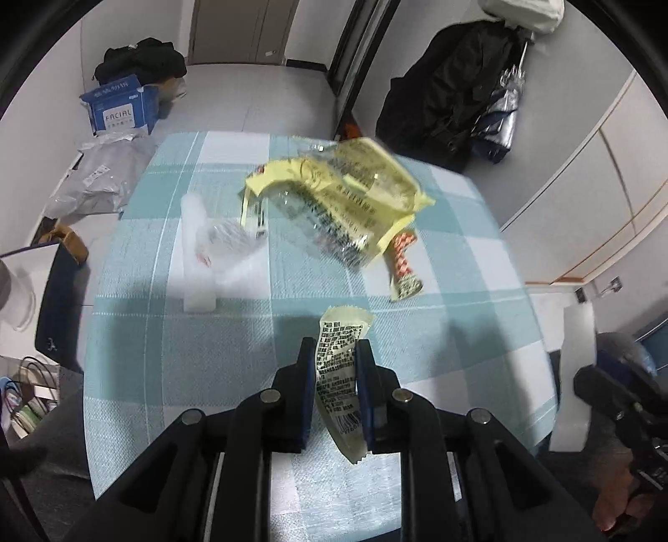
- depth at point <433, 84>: 0.348m.
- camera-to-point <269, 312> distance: 0.167m.
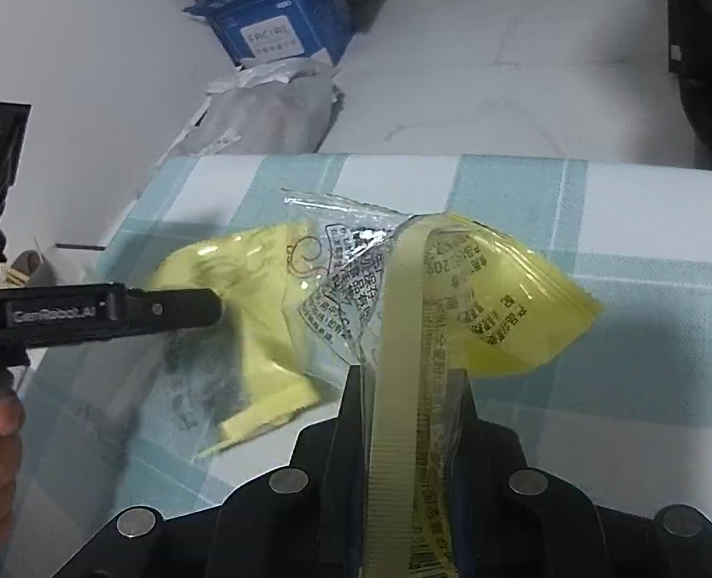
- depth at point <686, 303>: 0.174m.
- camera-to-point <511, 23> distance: 1.081m.
